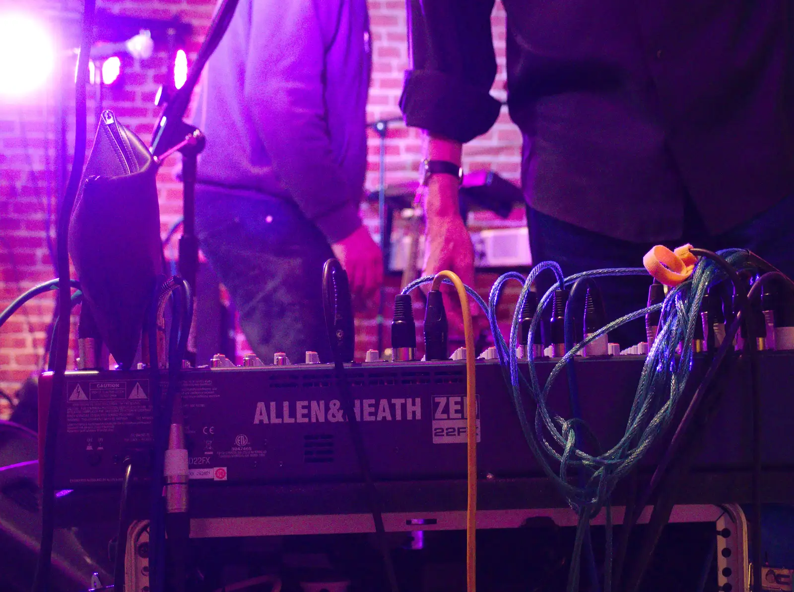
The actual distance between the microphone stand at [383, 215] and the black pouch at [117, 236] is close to 1.91 m.
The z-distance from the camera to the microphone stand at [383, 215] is 2.76 m.
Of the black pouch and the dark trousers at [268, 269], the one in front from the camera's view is the black pouch.
